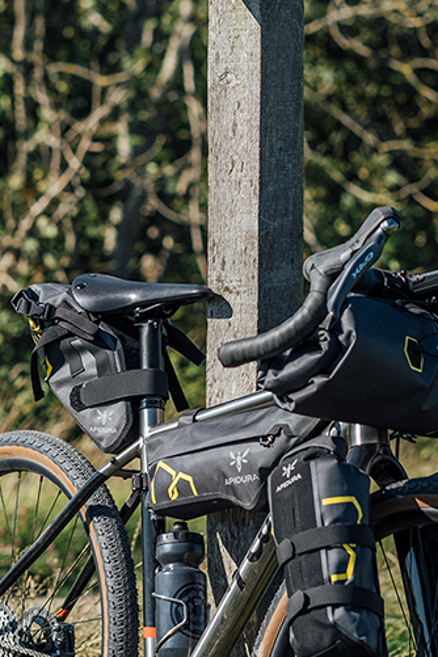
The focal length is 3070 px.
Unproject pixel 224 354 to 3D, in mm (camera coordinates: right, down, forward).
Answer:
(10, 45, 5265)

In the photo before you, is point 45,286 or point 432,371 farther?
point 45,286

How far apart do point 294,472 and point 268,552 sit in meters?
0.33

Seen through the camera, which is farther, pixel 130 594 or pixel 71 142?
pixel 71 142

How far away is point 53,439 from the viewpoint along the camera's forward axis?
22.1 feet

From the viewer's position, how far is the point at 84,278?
254 inches

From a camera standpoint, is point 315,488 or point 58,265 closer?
point 315,488

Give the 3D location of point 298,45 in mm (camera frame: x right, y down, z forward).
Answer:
(164, -586, 6335)

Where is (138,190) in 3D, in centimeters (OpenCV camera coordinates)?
(-46, -79, 1765)

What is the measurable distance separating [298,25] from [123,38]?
37.4ft

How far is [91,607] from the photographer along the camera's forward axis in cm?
821

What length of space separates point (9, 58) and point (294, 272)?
477 inches

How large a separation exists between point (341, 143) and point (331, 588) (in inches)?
624

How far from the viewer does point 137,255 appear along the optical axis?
19772mm

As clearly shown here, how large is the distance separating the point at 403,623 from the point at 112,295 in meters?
2.05

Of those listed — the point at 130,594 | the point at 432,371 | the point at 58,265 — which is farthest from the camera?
the point at 58,265

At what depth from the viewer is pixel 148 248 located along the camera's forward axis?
19.7 metres

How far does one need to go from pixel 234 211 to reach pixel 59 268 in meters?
11.1

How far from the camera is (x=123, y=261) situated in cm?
1815

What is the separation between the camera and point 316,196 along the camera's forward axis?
19.7m

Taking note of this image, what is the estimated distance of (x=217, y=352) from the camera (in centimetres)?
599

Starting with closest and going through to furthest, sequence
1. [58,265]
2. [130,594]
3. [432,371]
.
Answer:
[432,371], [130,594], [58,265]

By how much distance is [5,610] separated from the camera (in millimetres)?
6722
